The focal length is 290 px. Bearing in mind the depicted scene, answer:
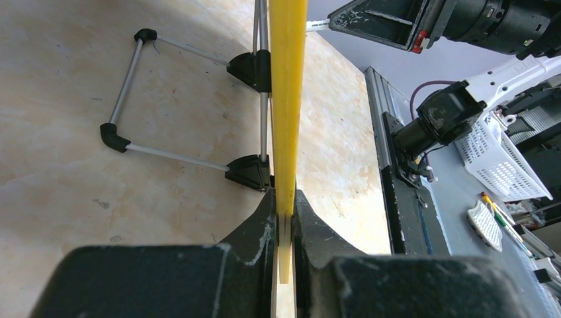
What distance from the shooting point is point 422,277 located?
0.104 feet

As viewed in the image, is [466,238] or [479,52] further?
[479,52]

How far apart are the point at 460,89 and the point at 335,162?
0.869 feet

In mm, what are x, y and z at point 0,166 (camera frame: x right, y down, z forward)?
(-167, 4, 167)

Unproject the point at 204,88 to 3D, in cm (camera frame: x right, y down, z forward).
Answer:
(-9.0, -7.9, 31.7)

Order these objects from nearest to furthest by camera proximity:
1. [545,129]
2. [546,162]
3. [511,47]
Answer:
[511,47]
[546,162]
[545,129]

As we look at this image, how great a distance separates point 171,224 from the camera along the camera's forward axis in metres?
0.210

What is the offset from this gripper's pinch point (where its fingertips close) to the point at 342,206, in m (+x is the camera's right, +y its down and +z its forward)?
(0.071, 0.039, 0.206)

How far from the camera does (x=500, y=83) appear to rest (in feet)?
1.486

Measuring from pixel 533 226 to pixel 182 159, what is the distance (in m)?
5.124

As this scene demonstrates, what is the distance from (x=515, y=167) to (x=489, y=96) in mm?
503

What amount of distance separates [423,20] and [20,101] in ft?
1.084

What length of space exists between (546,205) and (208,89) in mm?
5363

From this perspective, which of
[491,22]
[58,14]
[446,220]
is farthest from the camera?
[446,220]

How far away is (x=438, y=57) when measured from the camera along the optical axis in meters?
0.752

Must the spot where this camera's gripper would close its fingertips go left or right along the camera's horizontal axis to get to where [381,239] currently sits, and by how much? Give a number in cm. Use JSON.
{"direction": "right", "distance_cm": 12.4}

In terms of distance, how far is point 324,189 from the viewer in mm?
351

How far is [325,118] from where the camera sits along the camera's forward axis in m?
0.457

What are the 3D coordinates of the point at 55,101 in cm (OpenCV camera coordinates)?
(-16.9, -4.2, 20.7)

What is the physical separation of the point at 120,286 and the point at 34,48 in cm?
27.8

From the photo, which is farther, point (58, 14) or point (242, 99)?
point (242, 99)

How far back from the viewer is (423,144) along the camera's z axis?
528 mm

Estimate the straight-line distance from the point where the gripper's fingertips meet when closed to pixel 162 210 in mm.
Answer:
112

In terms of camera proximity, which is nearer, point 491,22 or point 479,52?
point 491,22

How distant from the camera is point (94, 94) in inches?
9.07

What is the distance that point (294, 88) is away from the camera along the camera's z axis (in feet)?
0.215

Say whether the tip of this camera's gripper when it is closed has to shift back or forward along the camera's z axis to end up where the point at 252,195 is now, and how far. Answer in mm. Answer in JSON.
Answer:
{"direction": "forward", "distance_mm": 125}
